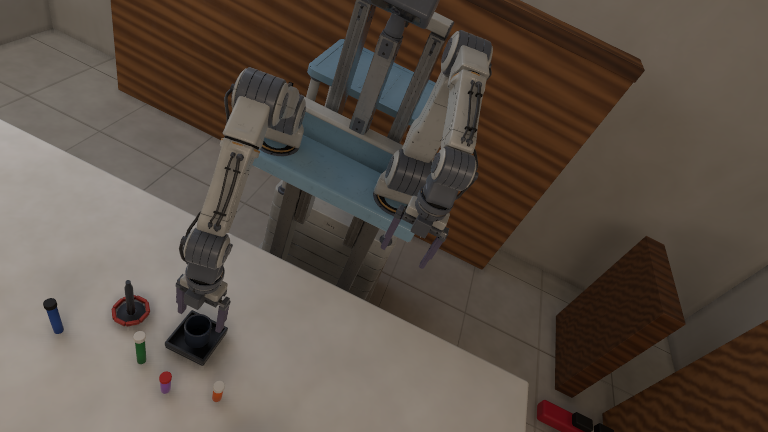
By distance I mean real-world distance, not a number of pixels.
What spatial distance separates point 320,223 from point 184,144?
1328 millimetres

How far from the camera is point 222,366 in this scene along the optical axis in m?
0.99

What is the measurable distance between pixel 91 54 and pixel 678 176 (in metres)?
3.56

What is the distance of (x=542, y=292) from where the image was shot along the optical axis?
2.74m

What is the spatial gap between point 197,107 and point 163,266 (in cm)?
177.2

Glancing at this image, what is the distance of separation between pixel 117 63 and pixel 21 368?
7.451ft

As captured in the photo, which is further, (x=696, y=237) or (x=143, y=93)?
(x=143, y=93)

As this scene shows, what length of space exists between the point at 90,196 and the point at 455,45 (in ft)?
3.33

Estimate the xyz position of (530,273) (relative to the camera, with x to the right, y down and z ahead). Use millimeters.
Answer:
(939, 368, 2826)

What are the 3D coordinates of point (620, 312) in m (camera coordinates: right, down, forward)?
(1.097, 0.447, 2.045)

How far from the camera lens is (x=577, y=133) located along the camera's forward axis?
2.02m

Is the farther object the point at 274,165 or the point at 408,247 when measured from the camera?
the point at 408,247

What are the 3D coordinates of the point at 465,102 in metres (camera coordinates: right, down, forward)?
(0.149, -0.207, 0.804)

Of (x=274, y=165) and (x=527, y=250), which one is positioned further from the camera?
(x=527, y=250)

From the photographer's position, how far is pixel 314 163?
47.52 inches

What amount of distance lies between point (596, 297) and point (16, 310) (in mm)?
2343

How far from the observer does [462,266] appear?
2663 mm

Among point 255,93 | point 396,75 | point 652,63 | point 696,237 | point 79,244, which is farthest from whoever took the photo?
point 696,237

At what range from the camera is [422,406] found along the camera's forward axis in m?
1.08

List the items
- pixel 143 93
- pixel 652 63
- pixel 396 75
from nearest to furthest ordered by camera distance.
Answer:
pixel 396 75, pixel 652 63, pixel 143 93

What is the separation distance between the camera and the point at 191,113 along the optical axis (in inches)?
104.35

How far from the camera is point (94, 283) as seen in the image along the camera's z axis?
1022 millimetres

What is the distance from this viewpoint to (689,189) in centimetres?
227.7
